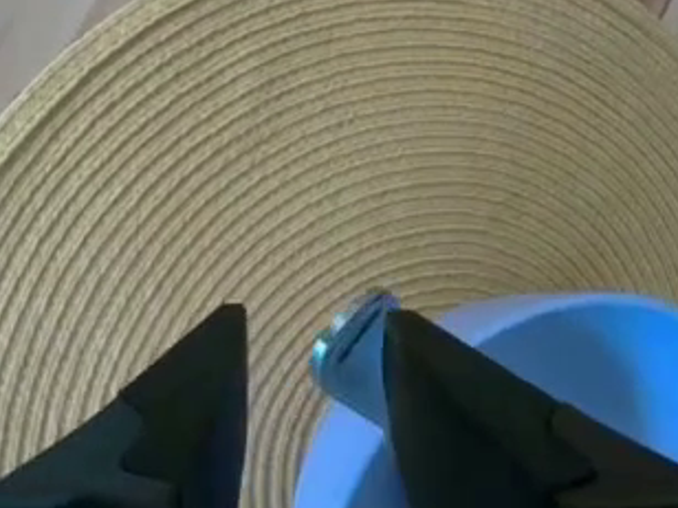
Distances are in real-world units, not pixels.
The point at 139,396 and the point at 122,229 sit about 5.8 inches from each other.
The depth of the point at 514,163 minus the depth of the point at 122,229 comes out to 2.2 inches.
Looking through the camera, the point at 139,396 is about 2.9 inches away.
